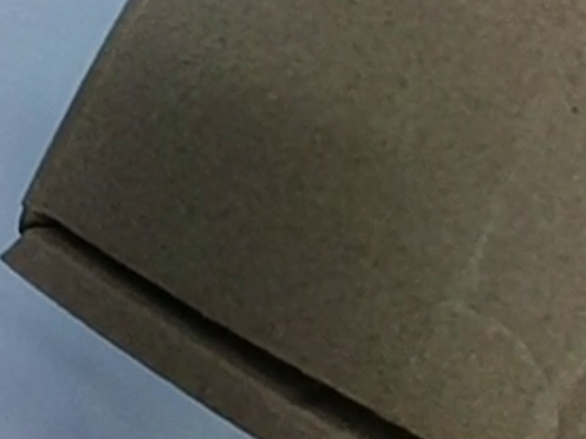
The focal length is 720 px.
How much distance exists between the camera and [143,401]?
139 mm

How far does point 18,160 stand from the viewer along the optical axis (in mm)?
156

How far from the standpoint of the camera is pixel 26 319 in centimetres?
15.0

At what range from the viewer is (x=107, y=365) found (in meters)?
0.143
